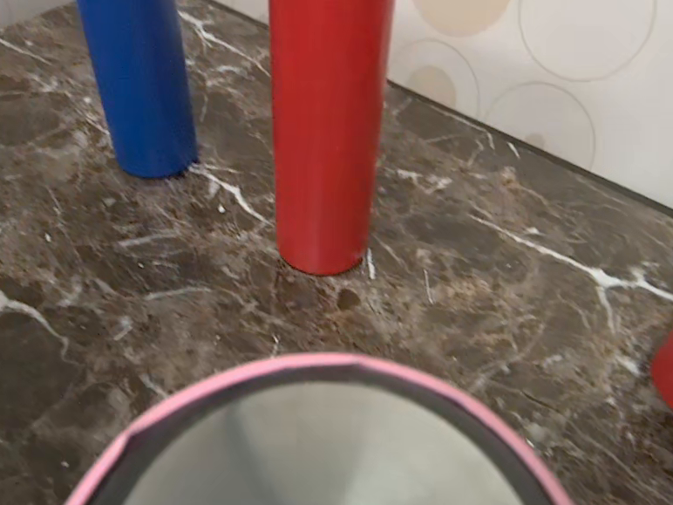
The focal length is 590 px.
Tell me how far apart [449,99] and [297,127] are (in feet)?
0.993

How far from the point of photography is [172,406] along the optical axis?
84mm

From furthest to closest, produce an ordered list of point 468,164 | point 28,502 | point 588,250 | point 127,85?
1. point 468,164
2. point 588,250
3. point 127,85
4. point 28,502

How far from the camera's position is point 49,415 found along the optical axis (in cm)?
31.5

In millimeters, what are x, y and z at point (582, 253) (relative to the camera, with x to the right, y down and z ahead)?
(176, 1, 425)

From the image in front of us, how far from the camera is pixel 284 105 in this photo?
0.322 m

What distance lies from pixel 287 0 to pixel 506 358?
0.228 meters

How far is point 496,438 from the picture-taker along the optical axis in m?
0.082

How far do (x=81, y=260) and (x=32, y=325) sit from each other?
2.15 inches

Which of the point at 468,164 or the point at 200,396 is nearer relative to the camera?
the point at 200,396

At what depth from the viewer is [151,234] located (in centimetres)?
41.3

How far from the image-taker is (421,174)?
1.560 ft

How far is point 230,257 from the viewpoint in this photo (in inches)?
15.83

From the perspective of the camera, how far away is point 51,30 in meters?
0.604

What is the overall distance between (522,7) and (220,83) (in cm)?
27.3

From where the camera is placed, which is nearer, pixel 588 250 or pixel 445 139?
pixel 588 250

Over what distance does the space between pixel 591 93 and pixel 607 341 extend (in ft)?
0.726

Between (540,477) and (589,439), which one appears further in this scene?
(589,439)

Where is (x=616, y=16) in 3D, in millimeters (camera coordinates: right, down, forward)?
(214, -169, 461)

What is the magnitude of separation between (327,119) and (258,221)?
13.4 cm

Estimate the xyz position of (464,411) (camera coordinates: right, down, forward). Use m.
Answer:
(0.018, 0.022, 0.085)

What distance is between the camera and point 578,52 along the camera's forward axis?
49.1cm

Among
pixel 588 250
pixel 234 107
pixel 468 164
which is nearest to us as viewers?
pixel 588 250
